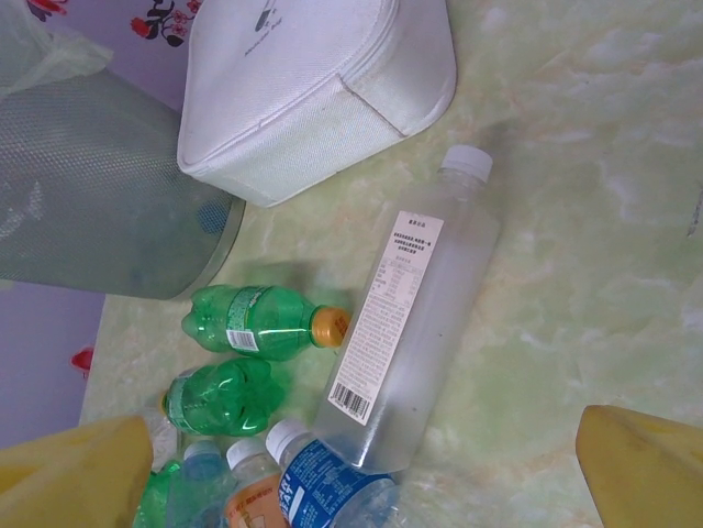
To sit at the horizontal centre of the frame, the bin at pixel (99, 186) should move right.
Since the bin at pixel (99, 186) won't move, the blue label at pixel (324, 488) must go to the left in the image to meet it.
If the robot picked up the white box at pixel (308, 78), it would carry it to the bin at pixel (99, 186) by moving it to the left in the frame.
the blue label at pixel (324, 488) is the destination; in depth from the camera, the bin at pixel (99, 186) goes closer
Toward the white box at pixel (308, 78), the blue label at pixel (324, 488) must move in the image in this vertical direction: up.
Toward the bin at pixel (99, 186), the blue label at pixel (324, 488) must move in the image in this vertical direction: up.
